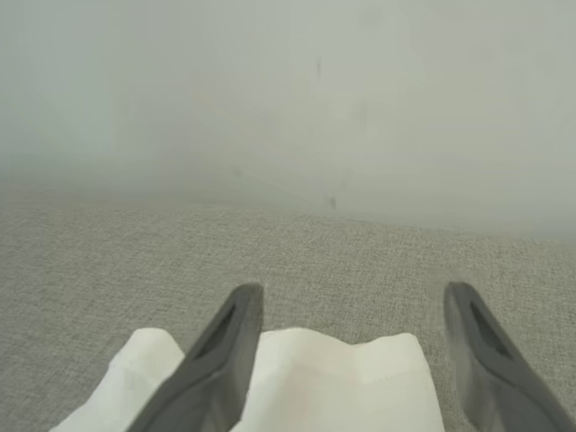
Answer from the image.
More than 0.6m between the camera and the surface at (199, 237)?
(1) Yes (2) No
2
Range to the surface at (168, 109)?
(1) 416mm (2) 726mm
1
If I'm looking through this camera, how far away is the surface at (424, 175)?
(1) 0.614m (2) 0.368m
2
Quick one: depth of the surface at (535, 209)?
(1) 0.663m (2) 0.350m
2
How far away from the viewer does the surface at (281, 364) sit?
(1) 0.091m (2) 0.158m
2
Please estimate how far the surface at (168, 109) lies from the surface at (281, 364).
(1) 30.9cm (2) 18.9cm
1
